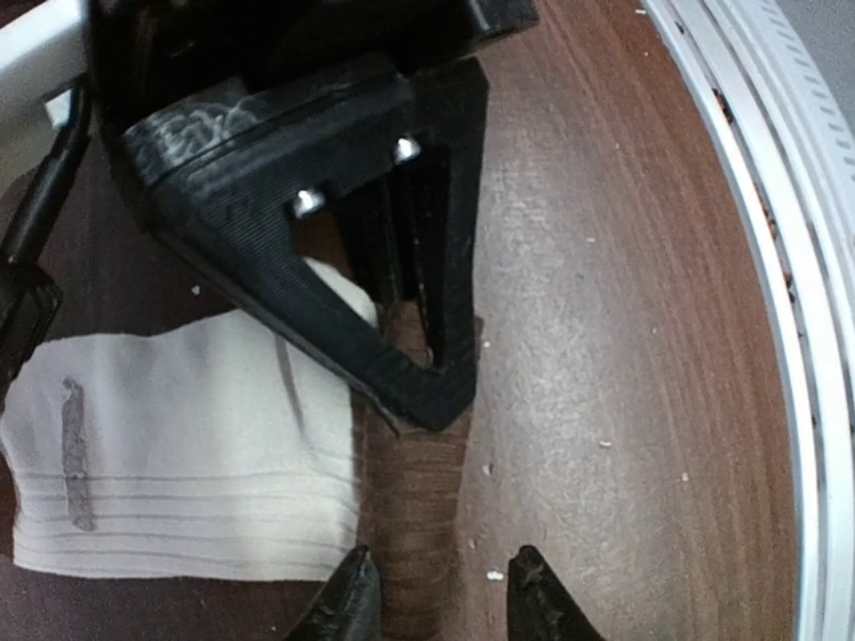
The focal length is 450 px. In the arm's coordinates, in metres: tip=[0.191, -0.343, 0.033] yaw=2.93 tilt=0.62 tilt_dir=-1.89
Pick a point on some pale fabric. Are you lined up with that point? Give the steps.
Pale fabric: pixel (218, 434)
Going straight down, the gripper lands at: (441, 557)
Error right in the image ≈ -0.062 m
Error up in the image ≈ 0.028 m
Image right, in the arm's axes = (cos(yaw), sin(yaw)) = (cos(2.93), sin(2.93)) = (-0.978, 0.210)
Image up, in the arm's axes = (-sin(yaw), cos(yaw)) = (-0.210, -0.978)
Move = error right * image right + error up * image up = -0.062 * (-0.978, 0.210) + 0.028 * (-0.210, -0.978) = (0.055, -0.040) m
New position = tip + move = (0.191, -0.343) + (0.055, -0.040) = (0.246, -0.383) m
Distance to move = sqrt(0.055^2 + (-0.040)^2) = 0.068 m
Lined up (within 0.02 m)? 0.068 >= 0.02, so no
